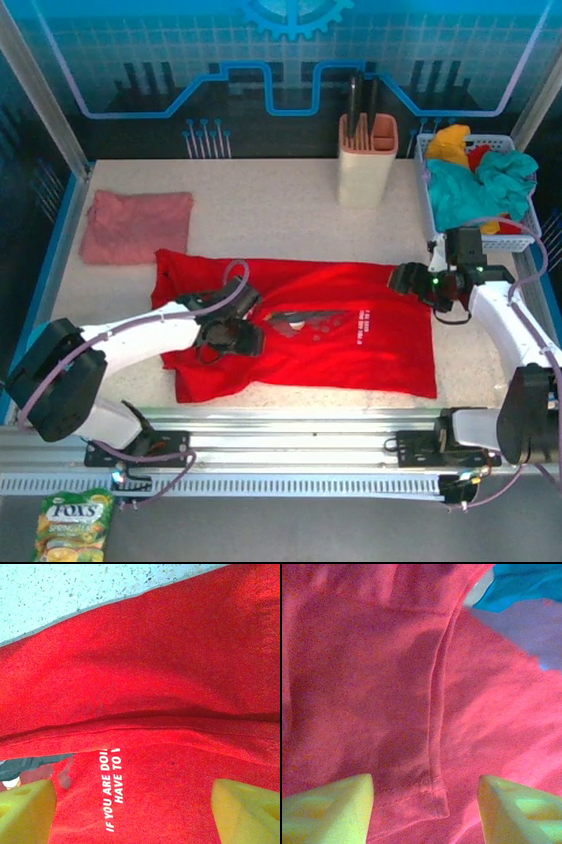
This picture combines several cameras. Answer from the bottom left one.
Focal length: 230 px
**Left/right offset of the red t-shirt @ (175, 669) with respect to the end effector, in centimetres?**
Right by 3.4 cm.

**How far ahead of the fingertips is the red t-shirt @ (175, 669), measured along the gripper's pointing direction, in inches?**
4.0 in.

